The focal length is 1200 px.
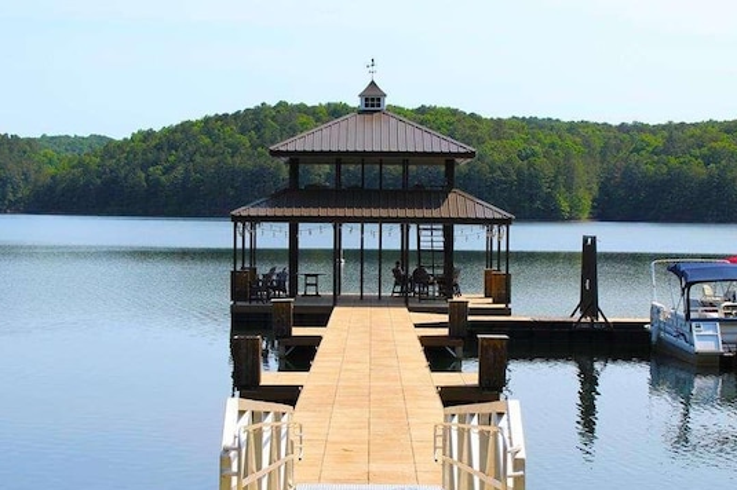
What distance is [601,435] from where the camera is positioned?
19.0 metres

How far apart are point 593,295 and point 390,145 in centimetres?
677

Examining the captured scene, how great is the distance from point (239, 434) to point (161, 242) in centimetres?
7006

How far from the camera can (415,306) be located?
2990cm

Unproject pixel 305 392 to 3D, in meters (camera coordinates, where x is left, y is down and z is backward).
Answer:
(0.93, 2.17, -17.53)

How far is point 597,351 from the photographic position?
2774 centimetres

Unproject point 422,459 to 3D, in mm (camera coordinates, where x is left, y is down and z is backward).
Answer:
(-606, 2415, -13492)

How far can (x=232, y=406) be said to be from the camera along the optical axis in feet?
29.1

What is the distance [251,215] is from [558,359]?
8569 millimetres

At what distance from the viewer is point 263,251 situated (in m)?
68.7

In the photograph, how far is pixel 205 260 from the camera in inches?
2318

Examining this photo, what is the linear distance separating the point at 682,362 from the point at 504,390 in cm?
498

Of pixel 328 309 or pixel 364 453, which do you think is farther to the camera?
pixel 328 309

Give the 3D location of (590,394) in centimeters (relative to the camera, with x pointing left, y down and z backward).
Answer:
(-422, 285, -2274)

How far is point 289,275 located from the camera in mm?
31379

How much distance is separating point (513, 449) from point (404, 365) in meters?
12.0

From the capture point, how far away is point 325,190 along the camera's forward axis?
104ft

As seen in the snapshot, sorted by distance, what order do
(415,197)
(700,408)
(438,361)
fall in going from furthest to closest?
1. (415,197)
2. (438,361)
3. (700,408)

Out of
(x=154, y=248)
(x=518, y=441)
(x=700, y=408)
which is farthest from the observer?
(x=154, y=248)

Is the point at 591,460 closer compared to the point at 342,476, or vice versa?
the point at 342,476

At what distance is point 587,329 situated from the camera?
27915 mm

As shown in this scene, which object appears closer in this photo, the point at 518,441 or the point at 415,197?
the point at 518,441

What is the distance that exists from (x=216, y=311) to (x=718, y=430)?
1940 cm
